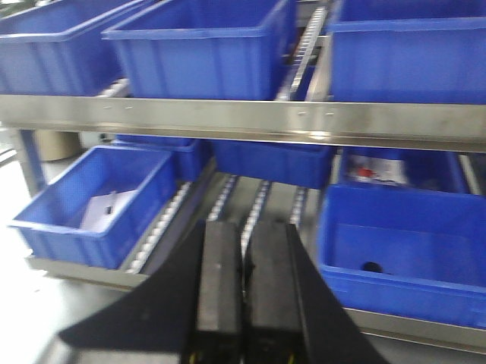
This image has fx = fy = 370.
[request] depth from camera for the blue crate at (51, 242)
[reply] 106.5 cm
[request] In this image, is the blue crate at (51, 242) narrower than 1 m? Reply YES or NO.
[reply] YES
